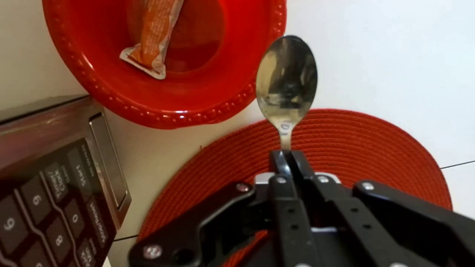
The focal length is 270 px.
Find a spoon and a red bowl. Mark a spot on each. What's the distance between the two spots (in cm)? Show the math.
Spoon: at (287, 79), depth ≈ 16.5 cm
Red bowl: at (207, 85), depth ≈ 21.6 cm
Difference across the image ≈ 5.4 cm
Depth difference = 21.6 - 16.5 = 5.1 cm
Straight-line distance = √(difference across the image² + depth difference²) = √(5.4² + 5.1²) = 7.4 cm
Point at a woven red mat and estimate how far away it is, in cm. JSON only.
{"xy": [371, 160], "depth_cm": 27.8}
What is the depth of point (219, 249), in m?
0.106
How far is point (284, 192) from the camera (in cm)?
11.6
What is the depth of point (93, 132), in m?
0.169
